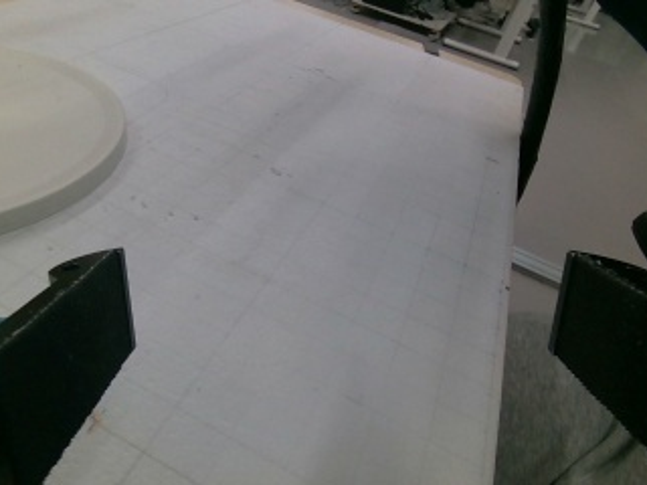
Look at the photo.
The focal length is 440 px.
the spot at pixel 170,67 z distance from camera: 15 inches.
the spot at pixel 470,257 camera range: 11 inches.
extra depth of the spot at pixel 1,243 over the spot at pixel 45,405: 5 inches.
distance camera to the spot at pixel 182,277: 8 inches.
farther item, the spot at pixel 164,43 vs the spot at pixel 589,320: The spot at pixel 164,43.
